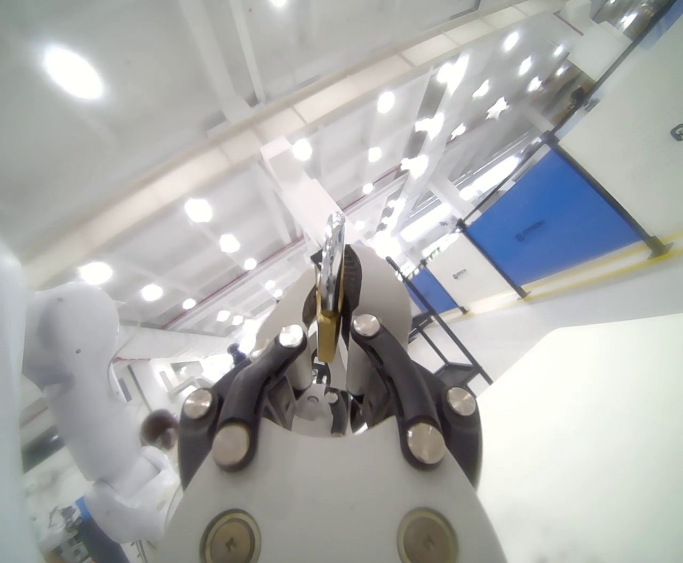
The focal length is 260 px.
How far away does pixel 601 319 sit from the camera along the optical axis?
1.554m

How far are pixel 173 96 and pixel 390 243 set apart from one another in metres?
4.781

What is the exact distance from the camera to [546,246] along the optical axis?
7.933 ft

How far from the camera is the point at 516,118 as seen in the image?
5.026m

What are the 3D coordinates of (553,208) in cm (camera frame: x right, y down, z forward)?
(186.5, -56.0, 214.5)

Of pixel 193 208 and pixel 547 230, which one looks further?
pixel 193 208

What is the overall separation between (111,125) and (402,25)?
3.558 meters

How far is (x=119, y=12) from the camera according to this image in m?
1.737

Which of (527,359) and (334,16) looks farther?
(334,16)

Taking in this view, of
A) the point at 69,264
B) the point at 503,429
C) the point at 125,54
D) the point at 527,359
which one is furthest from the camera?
the point at 69,264

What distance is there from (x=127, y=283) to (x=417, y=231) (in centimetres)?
536.3

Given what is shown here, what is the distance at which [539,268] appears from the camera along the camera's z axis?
2.620 m

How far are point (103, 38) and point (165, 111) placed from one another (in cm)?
70.8

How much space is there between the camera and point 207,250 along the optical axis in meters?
3.983

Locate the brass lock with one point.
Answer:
(327,333)

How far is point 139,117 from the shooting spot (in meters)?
2.346

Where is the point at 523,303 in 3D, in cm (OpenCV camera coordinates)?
(208.2, 34.5, 283.6)

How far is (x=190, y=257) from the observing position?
3.884 m
